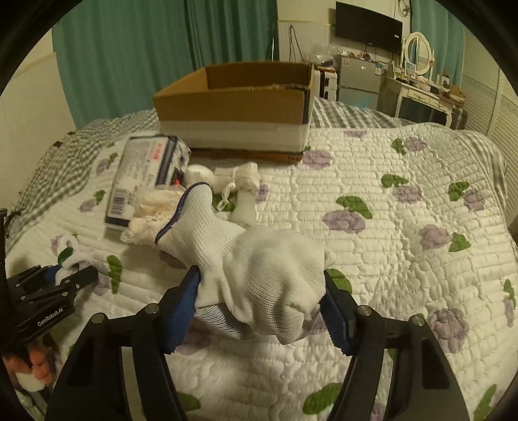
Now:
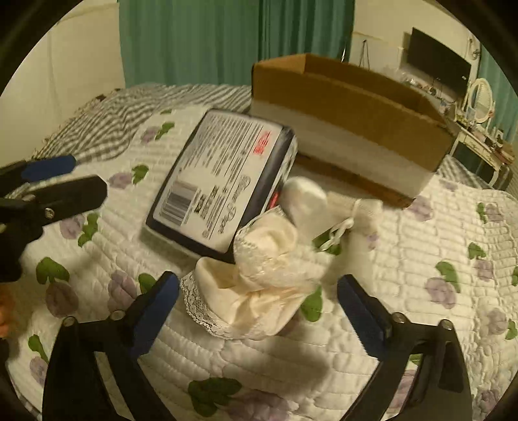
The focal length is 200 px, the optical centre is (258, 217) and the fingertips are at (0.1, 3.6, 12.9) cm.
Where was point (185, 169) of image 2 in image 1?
[119, 181]
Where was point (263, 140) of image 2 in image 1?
[157, 150]
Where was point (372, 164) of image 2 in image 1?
[251, 137]
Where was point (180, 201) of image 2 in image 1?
[119, 200]
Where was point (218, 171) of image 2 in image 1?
[136, 176]
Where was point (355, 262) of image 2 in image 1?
[240, 213]
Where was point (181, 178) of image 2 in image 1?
[118, 187]
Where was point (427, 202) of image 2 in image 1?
[326, 153]
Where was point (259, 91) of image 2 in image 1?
[161, 115]
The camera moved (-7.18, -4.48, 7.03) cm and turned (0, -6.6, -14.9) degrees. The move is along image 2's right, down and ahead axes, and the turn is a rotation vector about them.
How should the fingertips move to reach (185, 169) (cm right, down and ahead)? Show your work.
In image 1: (119, 181)
Lens distortion: too large to triangulate
Depth: about 14.3 cm
Right of the camera: about -5.6 cm
Down from the camera: about -3.6 cm
From the fingertips = (right, down, depth) - fingertips = (-5.6, -3.6, 14.3) - (0.1, 3.6, 12.9) = (-5.7, -7.2, 1.4) cm
Is that point where the fingertips would close? no
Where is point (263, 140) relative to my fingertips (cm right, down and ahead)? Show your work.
In image 1: (157, 150)
Lens distortion: too large to triangulate
Depth: about 14.1 cm
Right of the camera: about 0.3 cm
Down from the camera: about -5.7 cm
From the fingertips = (right, down, depth) - fingertips = (0.3, -5.7, 14.1) - (0.1, 3.6, 12.9) = (0.2, -9.3, 1.2) cm
Is that point where the fingertips would close? no
